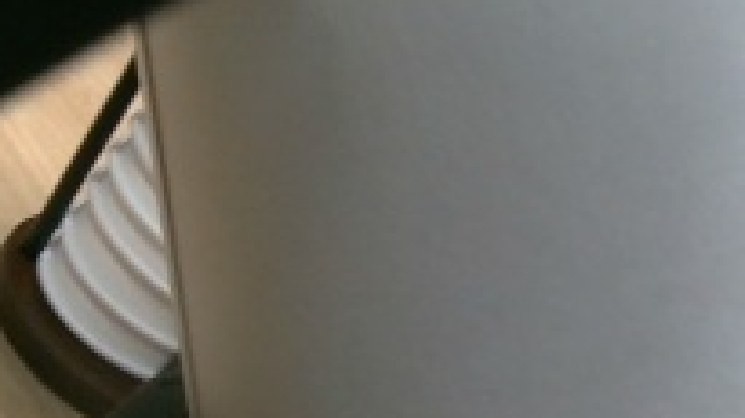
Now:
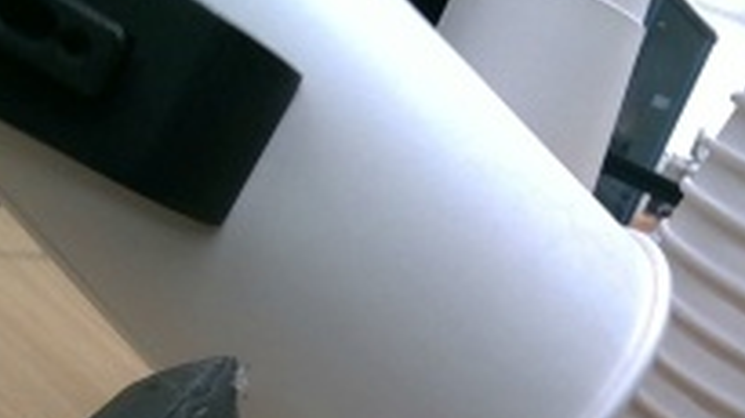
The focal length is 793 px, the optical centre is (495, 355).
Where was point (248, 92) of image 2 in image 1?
moved
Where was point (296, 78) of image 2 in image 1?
moved
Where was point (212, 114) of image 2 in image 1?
moved
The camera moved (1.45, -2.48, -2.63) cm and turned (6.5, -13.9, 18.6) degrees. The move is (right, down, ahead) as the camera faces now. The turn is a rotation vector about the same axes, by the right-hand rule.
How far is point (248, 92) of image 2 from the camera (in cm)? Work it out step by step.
Match in image 1: it moved, so can't triangulate
Depth ≈ 9.5 cm
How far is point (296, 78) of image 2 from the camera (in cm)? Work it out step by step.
Match in image 1: it moved, so can't triangulate
Depth ≈ 10.0 cm
